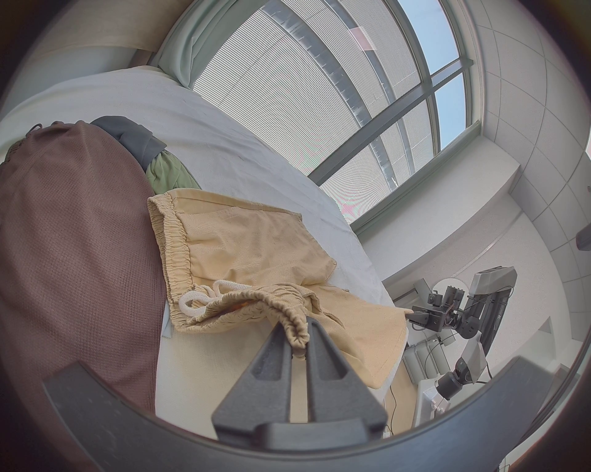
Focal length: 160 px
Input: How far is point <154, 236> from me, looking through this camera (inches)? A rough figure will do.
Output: 6
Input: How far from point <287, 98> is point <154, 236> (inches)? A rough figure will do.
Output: 50
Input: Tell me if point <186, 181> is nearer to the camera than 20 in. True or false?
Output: True.
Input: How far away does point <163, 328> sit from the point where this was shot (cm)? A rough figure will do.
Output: 12
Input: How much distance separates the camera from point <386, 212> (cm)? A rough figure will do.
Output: 200
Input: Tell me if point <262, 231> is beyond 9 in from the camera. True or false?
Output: True.
